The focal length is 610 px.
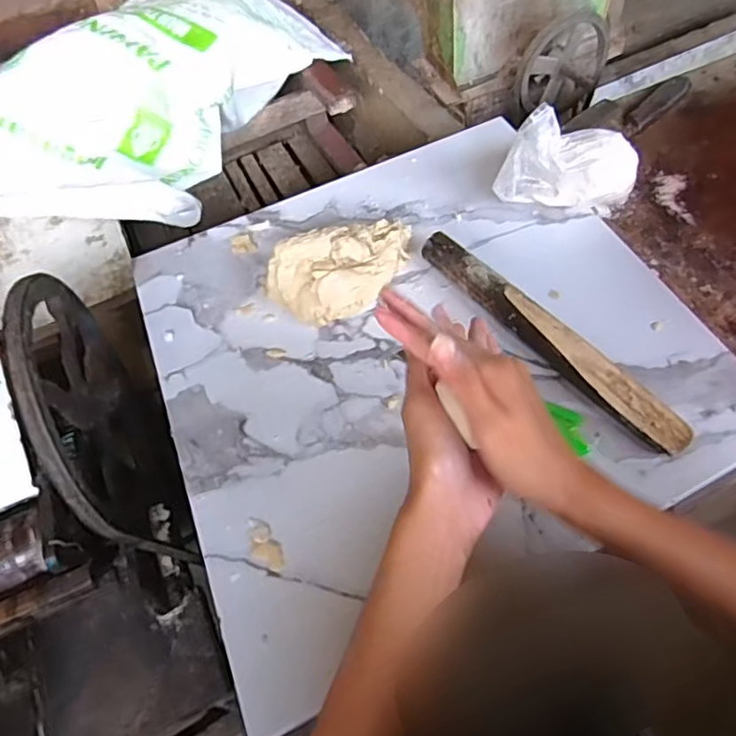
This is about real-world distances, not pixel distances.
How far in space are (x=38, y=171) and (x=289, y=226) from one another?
1.829 ft

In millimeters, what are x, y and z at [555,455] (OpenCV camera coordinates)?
(101, 44, 329)

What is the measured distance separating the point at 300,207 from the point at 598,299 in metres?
0.360

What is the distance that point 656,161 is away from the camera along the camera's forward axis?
0.689 metres

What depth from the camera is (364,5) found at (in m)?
1.643

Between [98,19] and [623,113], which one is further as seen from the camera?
[98,19]

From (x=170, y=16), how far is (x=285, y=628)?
982 mm

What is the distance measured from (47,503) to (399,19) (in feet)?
5.366

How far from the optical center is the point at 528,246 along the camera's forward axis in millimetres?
645

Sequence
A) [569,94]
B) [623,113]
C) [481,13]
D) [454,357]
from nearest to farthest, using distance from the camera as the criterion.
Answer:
[454,357]
[623,113]
[481,13]
[569,94]

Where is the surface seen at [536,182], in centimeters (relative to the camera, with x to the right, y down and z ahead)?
(18.4, -20.5, 63.1)

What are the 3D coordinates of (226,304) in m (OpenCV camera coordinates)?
(-0.149, -0.073, 0.665)

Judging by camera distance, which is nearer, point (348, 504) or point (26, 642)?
point (348, 504)

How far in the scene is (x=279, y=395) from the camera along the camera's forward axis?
0.602m

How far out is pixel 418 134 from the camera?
1.105 m

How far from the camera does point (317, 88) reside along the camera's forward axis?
1.053 metres

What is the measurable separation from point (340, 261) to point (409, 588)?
0.346m

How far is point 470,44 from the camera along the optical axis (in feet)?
3.238

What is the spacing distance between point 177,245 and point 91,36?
1.830 ft

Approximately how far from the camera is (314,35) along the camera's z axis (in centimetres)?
114.0

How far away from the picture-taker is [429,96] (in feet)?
3.694

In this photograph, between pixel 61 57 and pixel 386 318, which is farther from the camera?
pixel 61 57

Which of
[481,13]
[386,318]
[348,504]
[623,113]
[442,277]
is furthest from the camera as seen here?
[481,13]
